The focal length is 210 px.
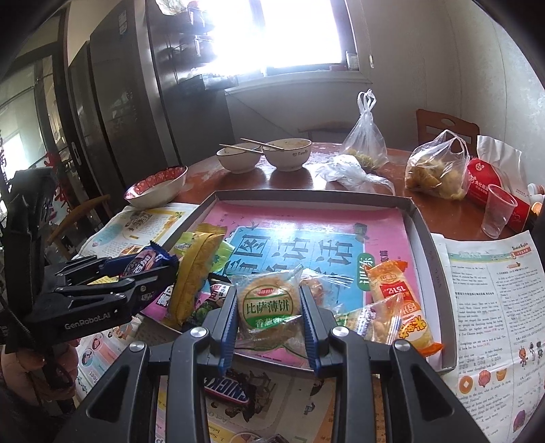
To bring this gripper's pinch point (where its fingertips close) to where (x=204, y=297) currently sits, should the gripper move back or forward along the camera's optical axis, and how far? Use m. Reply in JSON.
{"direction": "forward", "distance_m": 0.053}

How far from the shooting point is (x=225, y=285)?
6.98 inches

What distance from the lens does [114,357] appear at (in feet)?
0.511

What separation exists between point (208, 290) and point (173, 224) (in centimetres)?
20.8

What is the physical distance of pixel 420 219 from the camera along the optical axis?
8.08 inches

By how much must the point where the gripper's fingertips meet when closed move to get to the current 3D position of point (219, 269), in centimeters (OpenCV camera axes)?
(-6.0, -0.1, 10.5)

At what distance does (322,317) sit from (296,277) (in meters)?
0.032

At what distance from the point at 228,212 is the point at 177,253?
111 millimetres

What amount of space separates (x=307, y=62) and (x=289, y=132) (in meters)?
0.500

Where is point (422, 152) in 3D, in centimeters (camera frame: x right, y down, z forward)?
(30.5, -17.2, 31.1)

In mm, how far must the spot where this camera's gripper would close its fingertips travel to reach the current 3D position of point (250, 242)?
139

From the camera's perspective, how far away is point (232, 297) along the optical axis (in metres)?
0.105

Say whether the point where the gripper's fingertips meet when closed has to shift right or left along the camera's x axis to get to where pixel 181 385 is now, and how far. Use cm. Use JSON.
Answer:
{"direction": "left", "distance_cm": 2.9}

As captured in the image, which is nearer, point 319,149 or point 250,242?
point 250,242

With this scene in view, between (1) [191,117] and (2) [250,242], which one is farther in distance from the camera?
(1) [191,117]

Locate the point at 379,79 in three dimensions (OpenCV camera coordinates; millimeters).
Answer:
(624, -907, 808)

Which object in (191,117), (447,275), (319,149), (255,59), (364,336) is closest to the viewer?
(364,336)

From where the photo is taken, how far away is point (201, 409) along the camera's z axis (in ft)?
0.142

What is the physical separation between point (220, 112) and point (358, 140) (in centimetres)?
102.8

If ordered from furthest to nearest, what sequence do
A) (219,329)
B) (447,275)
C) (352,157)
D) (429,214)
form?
1. (352,157)
2. (429,214)
3. (447,275)
4. (219,329)

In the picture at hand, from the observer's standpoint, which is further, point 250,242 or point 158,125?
point 158,125

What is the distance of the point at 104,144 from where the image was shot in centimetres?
85.7

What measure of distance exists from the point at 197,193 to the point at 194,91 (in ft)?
2.234

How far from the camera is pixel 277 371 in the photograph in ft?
0.455

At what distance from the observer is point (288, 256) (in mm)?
232

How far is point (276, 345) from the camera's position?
0.092 meters

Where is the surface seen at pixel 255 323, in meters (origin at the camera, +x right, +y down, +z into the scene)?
(-0.007, 0.042, 0.096)
